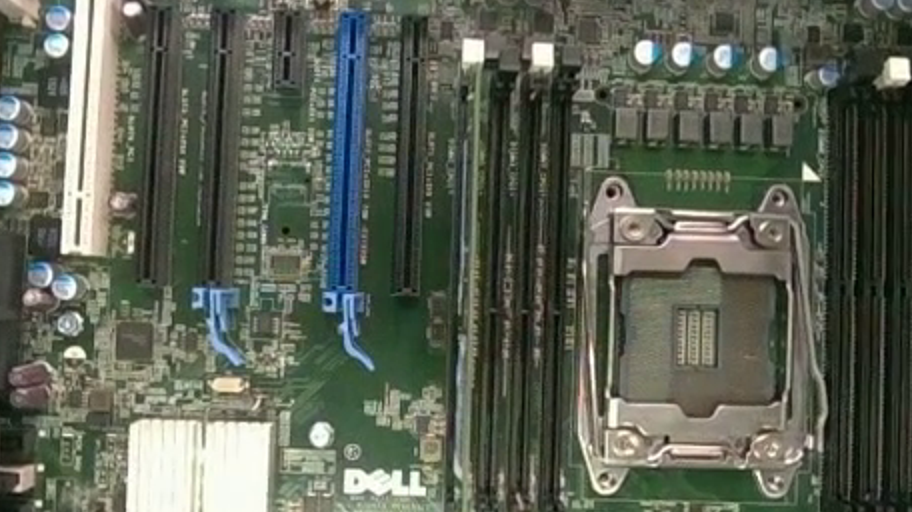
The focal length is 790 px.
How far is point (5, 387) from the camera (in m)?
0.245
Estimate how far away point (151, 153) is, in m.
0.256
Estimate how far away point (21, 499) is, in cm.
25.1
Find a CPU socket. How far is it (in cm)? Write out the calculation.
Location: (699, 361)
Endpoints: (696, 466), (699, 212)
Size in the image = sqrt((699 - 696)^2 + (466 - 212)^2) = 254 px
Actual size: about 8.3 cm
Distance = focal length * actual size / size in the image = 790 * 8.3 / 254 = 25.8 cm
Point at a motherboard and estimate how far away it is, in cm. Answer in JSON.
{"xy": [435, 217], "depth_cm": 26.2}
